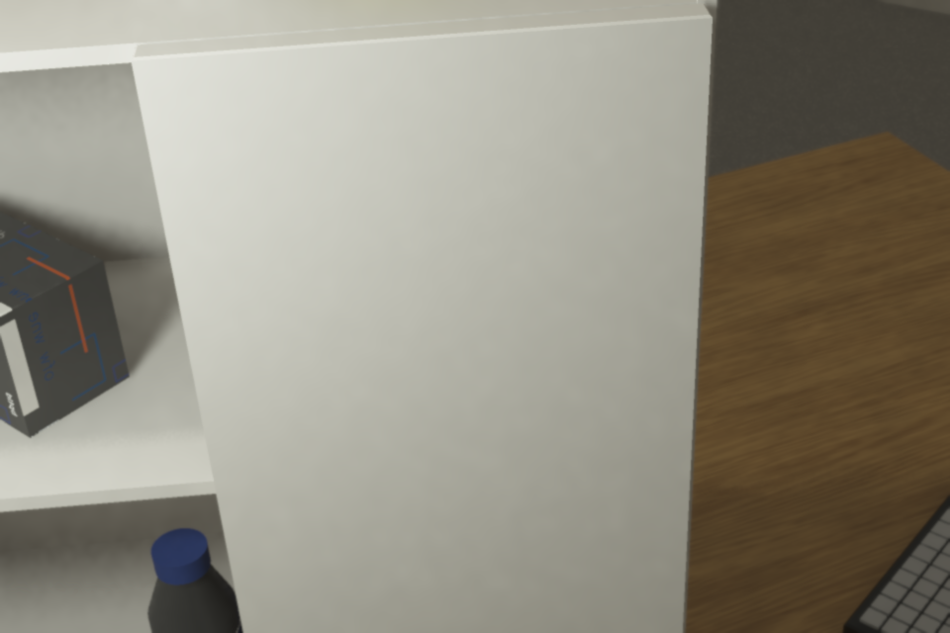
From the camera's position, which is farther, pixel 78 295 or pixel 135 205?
pixel 135 205

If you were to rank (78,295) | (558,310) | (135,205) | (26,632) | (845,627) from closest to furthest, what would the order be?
(558,310)
(78,295)
(135,205)
(26,632)
(845,627)

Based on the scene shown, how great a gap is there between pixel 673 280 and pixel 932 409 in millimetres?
893

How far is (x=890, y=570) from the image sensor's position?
1.219 meters

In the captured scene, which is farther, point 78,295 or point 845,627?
point 845,627

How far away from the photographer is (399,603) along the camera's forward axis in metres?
0.711

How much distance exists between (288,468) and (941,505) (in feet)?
2.665

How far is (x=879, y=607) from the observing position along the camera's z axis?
3.870 feet

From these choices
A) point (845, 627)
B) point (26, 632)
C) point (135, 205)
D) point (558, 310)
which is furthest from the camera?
point (845, 627)

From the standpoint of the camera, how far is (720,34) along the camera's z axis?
12.930 feet

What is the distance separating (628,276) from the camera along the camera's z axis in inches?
24.13

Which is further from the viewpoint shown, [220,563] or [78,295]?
[220,563]

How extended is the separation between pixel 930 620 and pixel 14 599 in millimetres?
718

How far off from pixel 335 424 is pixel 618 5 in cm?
22.6

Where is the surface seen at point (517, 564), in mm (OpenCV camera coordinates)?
(21, 123, 702)

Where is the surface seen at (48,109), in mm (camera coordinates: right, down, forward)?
(-239, -116, 795)

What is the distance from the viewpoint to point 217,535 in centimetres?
97.5

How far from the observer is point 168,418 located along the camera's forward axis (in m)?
0.720

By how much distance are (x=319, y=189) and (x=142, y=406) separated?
0.210 m

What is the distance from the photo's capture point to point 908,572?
47.83 inches

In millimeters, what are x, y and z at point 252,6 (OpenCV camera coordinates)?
(-91, -127, 580)

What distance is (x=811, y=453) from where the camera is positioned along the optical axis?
1374mm

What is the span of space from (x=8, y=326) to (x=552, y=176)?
27.9cm
